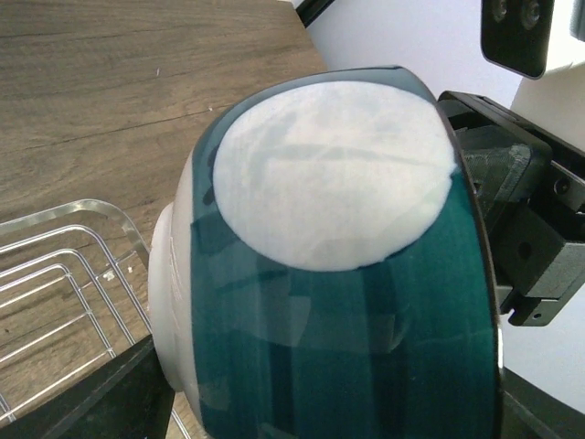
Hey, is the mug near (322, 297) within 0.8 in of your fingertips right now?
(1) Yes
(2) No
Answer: 2
